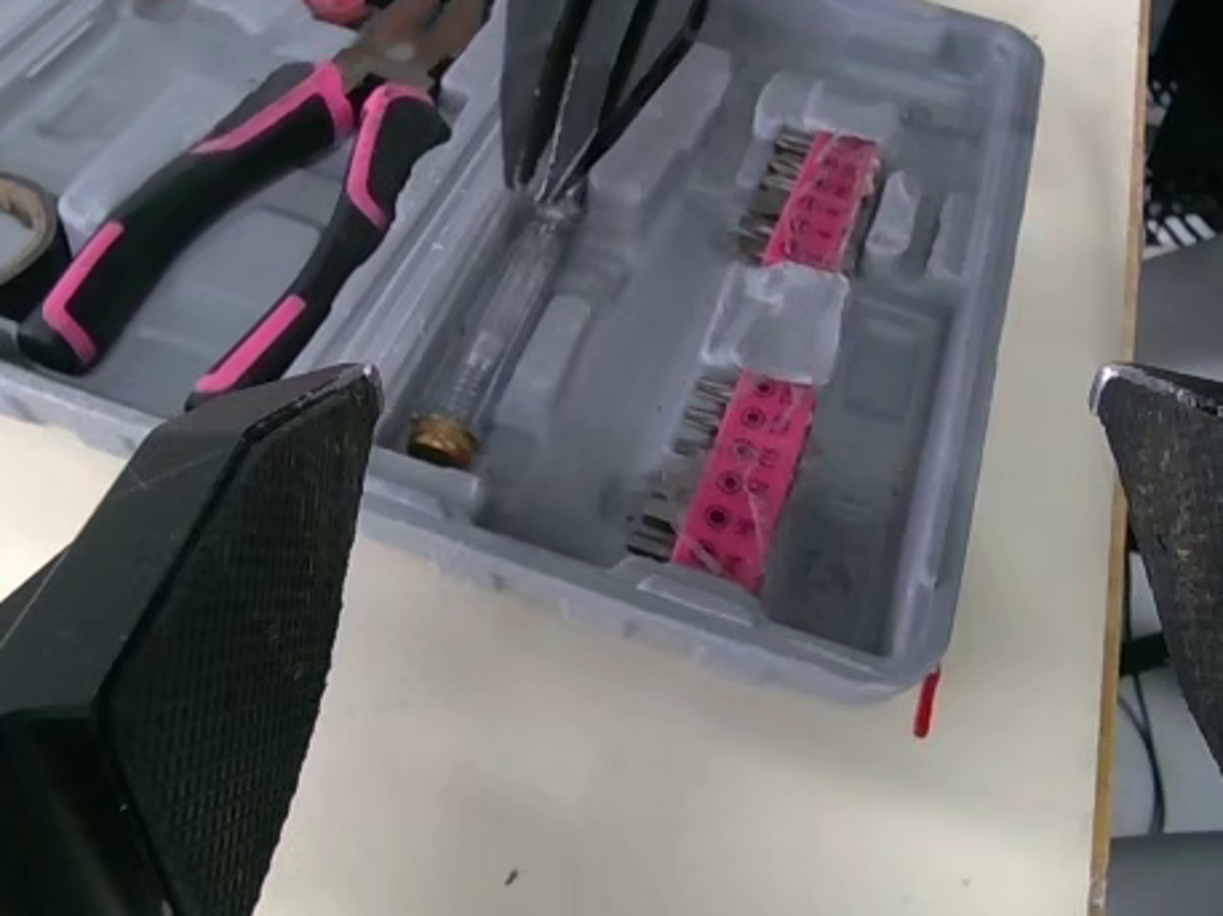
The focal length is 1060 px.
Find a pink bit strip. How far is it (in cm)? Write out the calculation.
Pixel: (757, 452)
Endpoints: (705, 463), (789, 491)
Apparent size = √((789 − 705)² + (491 − 463)²) = 89 px
Physical size ≈ 1.7 cm
Depth = focal length × physical size / apparent size = 1060 × 1.7 / 89 = 20.2 cm
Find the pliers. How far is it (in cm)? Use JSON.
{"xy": [369, 94], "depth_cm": 26.2}
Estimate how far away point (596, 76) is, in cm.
19.1
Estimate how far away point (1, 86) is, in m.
0.26
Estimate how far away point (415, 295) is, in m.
0.22
